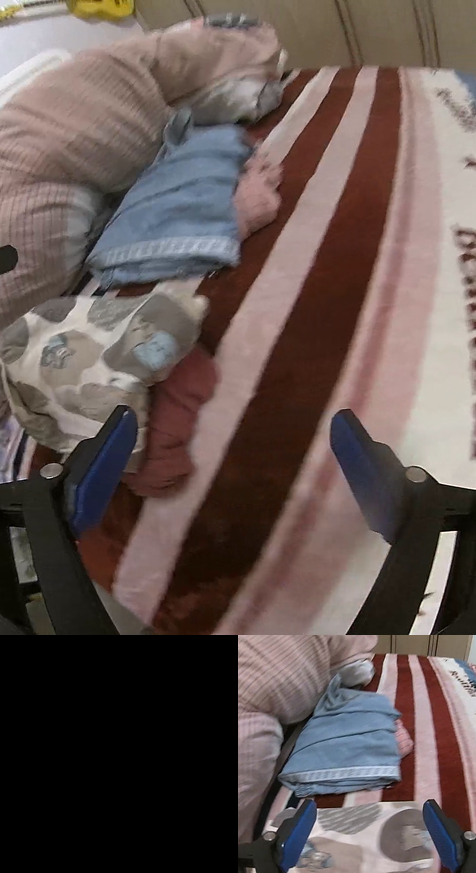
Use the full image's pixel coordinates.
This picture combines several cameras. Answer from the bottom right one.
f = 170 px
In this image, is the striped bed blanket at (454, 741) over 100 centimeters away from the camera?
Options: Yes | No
No
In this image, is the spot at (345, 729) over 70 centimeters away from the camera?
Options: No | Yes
No
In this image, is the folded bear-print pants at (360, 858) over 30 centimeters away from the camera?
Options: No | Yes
No
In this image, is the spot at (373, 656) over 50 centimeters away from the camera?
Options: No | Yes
Yes
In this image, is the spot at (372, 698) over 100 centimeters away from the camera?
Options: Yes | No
No
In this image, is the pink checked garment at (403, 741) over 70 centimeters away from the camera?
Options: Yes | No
No
